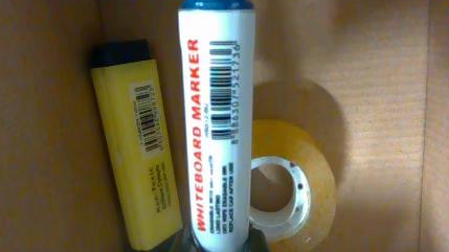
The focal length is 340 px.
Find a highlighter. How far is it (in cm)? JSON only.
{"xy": [125, 74], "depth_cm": 12.8}
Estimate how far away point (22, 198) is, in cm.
9.3
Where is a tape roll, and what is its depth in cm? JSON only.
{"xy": [294, 227], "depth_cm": 14.3}
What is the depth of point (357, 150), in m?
0.147
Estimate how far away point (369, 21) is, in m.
0.135
